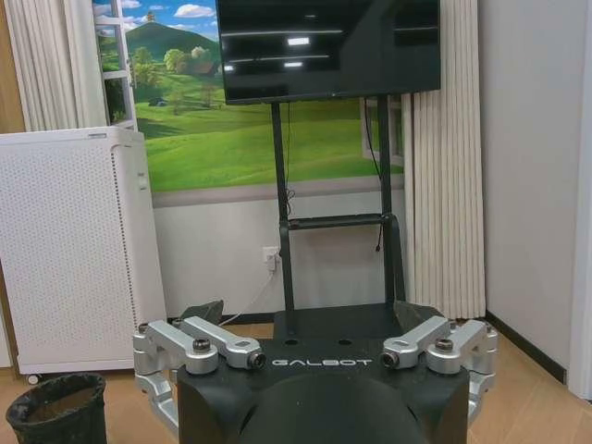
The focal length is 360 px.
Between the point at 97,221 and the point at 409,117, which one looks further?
the point at 409,117

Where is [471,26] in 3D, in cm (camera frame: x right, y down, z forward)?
(82.6, -91.0, 164.9)

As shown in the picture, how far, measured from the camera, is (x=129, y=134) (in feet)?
4.936

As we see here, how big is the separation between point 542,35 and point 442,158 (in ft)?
1.970

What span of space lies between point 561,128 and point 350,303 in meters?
1.261

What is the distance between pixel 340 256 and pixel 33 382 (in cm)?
153.1

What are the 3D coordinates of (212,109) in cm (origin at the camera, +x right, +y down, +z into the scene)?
(-41.0, -59.8, 188.5)

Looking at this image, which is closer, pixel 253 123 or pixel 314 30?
pixel 314 30

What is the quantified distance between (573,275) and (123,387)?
1.781 m

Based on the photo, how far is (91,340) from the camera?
1.537 metres

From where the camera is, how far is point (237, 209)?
1966 millimetres

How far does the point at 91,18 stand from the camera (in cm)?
175.8

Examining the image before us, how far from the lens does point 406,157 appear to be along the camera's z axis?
5.787 ft

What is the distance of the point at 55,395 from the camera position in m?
1.107

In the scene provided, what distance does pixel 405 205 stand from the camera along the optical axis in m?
1.800

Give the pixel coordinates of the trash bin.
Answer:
(58, 409)

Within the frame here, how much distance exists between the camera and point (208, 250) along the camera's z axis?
79.04 inches

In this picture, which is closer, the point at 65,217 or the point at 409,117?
the point at 65,217
